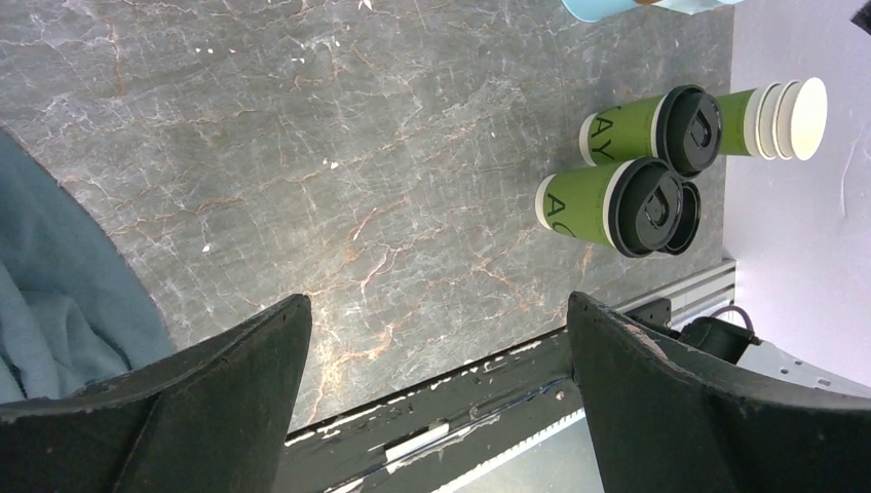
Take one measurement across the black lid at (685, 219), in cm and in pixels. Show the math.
Physical size ≈ 8.6 cm
Opposite edges: (673, 254), (697, 188)
Apparent size = √((697 − 673)² + (254 − 188)²) = 70 px
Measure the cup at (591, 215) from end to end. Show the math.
Physical size ≈ 13.4 cm
Opposite edges: (541, 224), (683, 200)
Apparent size = √((683 − 541)² + (224 − 200)²) = 144 px
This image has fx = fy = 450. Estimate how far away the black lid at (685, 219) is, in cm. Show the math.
Distance = focal length × physical size / apparent size = 450 × 8.6 / 70 = 55.3 cm
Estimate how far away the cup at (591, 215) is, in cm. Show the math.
Distance = focal length × physical size / apparent size = 450 × 13.4 / 144 = 41.9 cm
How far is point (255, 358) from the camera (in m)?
0.105
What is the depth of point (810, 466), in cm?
5.4
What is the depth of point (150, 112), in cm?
28.0
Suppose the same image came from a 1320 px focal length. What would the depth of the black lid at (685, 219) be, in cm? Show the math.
Distance = focal length × physical size / apparent size = 1320 × 8.6 / 70 = 162.2 cm
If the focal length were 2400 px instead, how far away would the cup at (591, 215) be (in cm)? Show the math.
Distance = focal length × physical size / apparent size = 2400 × 13.4 / 144 = 223.3 cm
